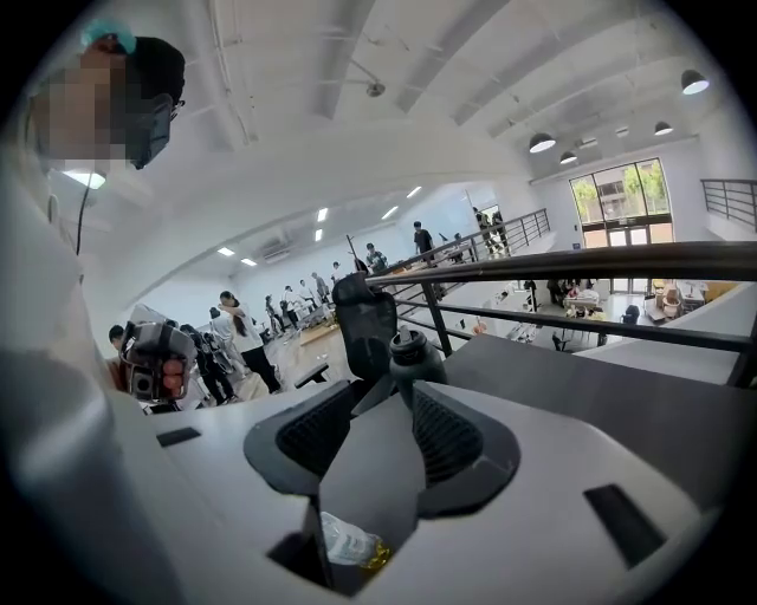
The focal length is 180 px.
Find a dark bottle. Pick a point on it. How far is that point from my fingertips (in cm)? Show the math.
Where the fingertips would meet: pixel (370, 383), depth ≈ 10.7 cm
Dark bottle: pixel (416, 359), depth ≈ 39.0 cm
Ahead = object depth − fingertip depth = 39.0 − 10.7 = 28.3 cm
Right of the fingertips ≈ 8.6 cm
Down from the fingertips ≈ 8.4 cm
Straight-line distance = √(ahead² + right² + down²) = √(28.3² + 8.6² + 8.4²) = 30.7 cm
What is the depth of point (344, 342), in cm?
117.8
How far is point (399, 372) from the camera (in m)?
0.407
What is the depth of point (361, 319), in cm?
103.7
